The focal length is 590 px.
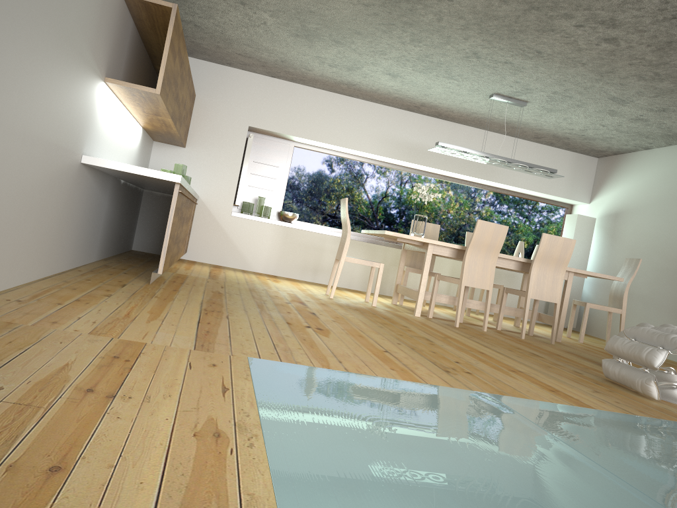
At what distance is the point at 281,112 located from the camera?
7422 millimetres

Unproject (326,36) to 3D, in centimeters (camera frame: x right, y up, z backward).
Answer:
(-12, 189, -555)

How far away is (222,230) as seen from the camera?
731 cm

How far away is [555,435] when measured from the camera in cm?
216

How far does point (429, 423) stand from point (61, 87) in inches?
102

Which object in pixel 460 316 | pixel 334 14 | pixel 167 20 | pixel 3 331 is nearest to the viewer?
pixel 3 331

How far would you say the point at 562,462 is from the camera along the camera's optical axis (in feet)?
6.05

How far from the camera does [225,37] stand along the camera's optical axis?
6.16 m

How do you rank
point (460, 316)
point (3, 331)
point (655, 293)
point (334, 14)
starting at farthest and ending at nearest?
point (655, 293) > point (460, 316) > point (334, 14) > point (3, 331)

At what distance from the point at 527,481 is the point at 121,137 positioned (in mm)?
4535

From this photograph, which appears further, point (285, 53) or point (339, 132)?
point (339, 132)

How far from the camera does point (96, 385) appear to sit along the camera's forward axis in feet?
5.60

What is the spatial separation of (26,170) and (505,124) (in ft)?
19.6

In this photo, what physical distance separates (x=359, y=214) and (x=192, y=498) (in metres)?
7.03

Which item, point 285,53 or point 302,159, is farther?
point 302,159

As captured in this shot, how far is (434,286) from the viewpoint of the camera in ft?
19.1

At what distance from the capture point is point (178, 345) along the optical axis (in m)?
2.43

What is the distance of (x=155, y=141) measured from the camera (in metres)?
7.13

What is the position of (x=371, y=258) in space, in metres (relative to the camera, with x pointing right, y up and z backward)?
(0.43, -0.29, -7.70)

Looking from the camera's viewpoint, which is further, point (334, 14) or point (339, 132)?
point (339, 132)

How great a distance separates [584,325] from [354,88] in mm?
3803

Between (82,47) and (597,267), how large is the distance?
6.83 m

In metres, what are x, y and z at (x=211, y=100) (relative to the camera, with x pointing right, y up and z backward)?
(-1.57, 1.68, -7.25)
